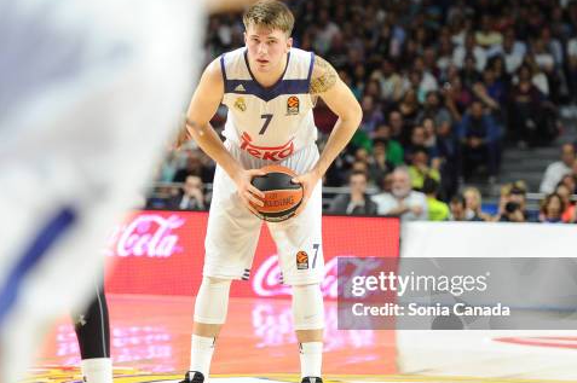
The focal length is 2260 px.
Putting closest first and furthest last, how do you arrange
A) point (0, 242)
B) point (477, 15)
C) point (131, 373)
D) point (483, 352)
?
1. point (0, 242)
2. point (131, 373)
3. point (483, 352)
4. point (477, 15)

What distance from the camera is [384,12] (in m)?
40.1

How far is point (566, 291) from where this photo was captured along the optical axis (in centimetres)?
2213

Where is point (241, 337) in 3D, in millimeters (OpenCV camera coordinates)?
(-381, 1183, 18243)

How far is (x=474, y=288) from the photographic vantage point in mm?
21886

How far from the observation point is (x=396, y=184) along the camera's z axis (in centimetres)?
2568

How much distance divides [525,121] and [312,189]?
902 inches

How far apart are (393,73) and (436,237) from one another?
13.0m

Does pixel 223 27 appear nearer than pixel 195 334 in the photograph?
No

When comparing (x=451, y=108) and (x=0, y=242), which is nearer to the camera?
(x=0, y=242)

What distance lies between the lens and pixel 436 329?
19.9 metres

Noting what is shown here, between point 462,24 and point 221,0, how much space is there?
35087 mm

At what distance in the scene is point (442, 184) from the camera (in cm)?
2995

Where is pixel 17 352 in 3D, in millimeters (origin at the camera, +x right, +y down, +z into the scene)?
(-267, 159, 2223)

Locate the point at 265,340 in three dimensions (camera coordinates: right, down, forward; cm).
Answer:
(-18, 118, 1795)

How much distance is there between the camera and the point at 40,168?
7.17ft

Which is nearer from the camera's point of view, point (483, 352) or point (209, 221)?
point (209, 221)

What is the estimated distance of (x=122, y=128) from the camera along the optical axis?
2259 millimetres

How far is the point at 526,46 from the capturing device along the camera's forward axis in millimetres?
35869

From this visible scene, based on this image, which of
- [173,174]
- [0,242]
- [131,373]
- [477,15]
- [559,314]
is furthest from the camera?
[477,15]

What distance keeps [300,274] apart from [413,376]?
278 centimetres

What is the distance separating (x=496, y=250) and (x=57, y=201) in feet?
67.7

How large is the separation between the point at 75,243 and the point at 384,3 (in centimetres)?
3856
